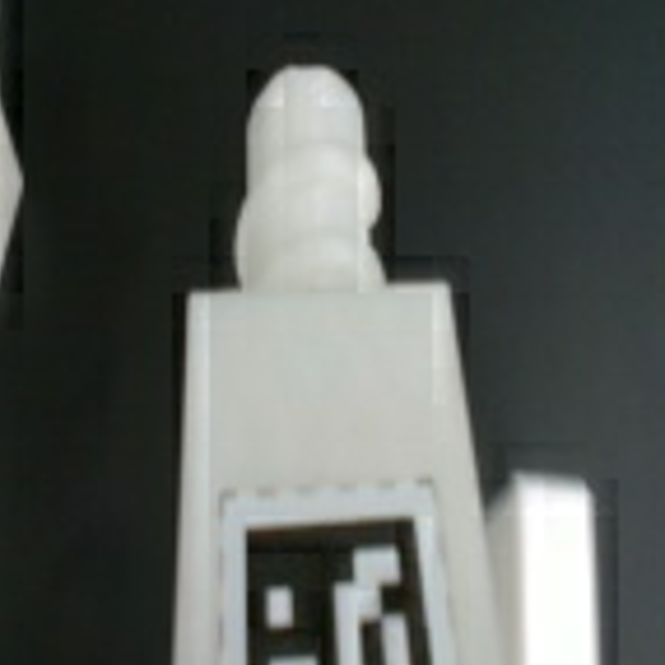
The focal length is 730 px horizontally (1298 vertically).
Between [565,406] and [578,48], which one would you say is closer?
[565,406]

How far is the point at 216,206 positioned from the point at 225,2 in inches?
1.80

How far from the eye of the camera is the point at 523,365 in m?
0.243

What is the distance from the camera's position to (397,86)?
261mm

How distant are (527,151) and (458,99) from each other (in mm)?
26

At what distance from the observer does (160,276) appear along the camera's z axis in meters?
0.232

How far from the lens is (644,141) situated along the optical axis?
27.0cm

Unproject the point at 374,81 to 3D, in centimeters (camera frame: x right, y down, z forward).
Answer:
(1.4, -4.9, 26.0)

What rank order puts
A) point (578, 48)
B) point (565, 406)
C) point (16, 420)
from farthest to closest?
point (578, 48) → point (565, 406) → point (16, 420)

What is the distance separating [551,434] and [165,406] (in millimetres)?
122

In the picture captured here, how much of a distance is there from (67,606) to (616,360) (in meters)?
0.179

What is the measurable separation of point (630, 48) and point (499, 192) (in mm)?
64

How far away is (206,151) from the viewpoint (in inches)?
9.65

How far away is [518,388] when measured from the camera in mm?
241

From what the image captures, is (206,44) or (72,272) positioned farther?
(206,44)

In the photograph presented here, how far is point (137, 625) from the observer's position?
20.8cm

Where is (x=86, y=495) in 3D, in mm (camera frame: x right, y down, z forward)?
(-73, 27, 214)

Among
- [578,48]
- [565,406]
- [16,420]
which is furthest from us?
[578,48]

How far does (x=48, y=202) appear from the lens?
0.233 m

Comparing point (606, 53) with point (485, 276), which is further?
point (606, 53)

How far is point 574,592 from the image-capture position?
7.69 inches

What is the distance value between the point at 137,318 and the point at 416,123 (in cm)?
10.3

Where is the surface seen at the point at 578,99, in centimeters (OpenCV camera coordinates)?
(8.7, -4.6, 27.0)
